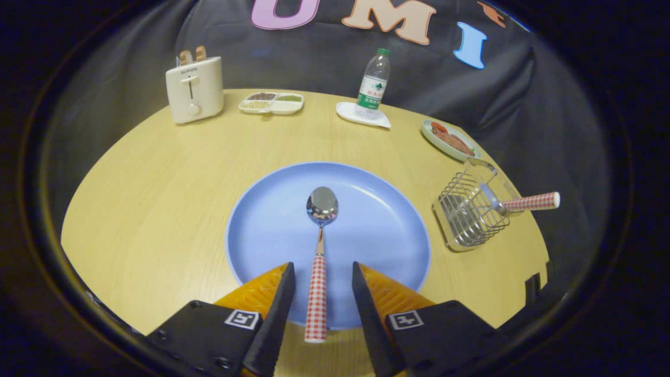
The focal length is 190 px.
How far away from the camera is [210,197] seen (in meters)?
0.201

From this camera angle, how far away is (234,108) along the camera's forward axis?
0.399 meters

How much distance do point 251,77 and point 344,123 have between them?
507mm

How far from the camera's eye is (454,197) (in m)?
0.232

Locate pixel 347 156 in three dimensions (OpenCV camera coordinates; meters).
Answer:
(0.022, -0.062, 0.319)

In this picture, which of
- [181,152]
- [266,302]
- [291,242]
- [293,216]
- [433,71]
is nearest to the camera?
[266,302]

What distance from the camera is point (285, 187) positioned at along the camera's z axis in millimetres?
221

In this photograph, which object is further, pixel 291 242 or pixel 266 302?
pixel 291 242

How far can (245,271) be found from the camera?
13.4cm

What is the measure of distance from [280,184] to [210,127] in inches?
10.33

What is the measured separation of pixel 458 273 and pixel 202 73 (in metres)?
0.571

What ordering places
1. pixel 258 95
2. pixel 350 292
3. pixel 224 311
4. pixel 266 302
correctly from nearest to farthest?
pixel 224 311
pixel 266 302
pixel 350 292
pixel 258 95

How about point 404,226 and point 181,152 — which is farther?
point 181,152

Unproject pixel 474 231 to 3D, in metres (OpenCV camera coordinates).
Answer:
(0.169, 0.058, 0.183)

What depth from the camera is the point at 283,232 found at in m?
0.182

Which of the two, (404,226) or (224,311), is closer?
(224,311)

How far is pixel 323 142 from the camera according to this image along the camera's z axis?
33.9 cm

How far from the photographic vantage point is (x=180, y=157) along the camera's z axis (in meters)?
0.242

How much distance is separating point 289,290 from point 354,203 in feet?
0.458

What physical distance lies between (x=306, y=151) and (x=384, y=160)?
0.452 ft

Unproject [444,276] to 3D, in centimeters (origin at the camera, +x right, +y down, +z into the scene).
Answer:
(12.9, 11.7, 17.6)

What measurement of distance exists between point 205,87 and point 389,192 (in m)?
0.413

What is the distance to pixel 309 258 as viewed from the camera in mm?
167
